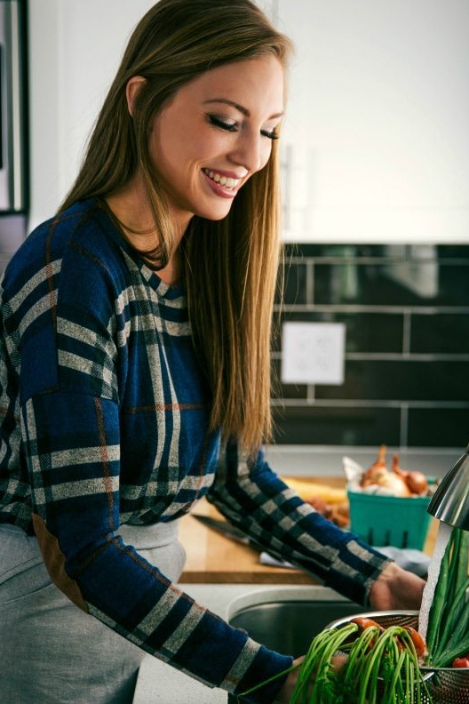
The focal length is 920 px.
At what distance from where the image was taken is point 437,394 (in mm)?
2439

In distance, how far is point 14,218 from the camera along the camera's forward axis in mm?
2310

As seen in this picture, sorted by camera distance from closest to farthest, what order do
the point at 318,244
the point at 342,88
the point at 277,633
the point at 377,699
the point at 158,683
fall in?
1. the point at 377,699
2. the point at 158,683
3. the point at 277,633
4. the point at 342,88
5. the point at 318,244

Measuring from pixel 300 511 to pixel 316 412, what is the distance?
113cm

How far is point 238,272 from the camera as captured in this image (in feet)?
4.18

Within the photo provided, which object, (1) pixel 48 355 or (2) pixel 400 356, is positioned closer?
(1) pixel 48 355

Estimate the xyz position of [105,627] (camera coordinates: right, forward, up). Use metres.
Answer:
(-0.16, 1.13, -0.34)

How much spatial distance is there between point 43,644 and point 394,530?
2.36ft

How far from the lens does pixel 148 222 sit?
1.10 metres

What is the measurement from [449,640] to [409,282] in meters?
1.43

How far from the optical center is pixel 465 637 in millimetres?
1065

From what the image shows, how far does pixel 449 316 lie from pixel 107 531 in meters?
1.65

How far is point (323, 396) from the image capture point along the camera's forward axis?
96.1 inches

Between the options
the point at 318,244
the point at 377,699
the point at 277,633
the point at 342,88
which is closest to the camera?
the point at 377,699

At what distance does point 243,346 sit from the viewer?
4.17 feet

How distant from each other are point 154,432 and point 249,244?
327 mm

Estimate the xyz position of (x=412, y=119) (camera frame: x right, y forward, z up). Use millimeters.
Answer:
(373, 1937, 486)

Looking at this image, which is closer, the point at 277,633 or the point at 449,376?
the point at 277,633

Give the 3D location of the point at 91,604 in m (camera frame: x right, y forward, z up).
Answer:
(-0.15, 0.95, -0.26)

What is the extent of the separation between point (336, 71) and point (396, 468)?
82 centimetres

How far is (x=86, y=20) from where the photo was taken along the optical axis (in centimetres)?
187

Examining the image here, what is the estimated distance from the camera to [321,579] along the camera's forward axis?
1.30 meters

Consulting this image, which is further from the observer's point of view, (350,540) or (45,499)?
(350,540)
